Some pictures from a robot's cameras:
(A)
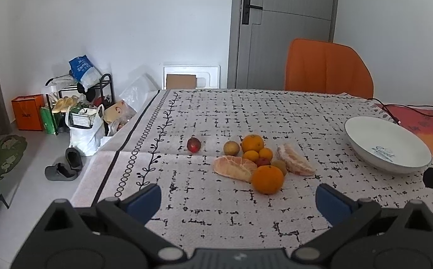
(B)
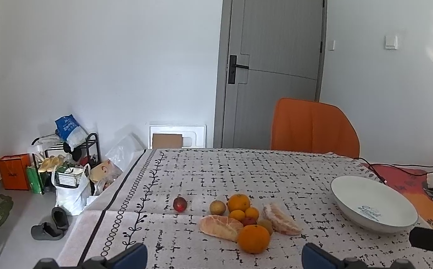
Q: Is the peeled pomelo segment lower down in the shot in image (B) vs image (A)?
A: yes
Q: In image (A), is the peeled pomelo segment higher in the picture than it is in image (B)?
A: yes
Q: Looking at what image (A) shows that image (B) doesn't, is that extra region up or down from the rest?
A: down
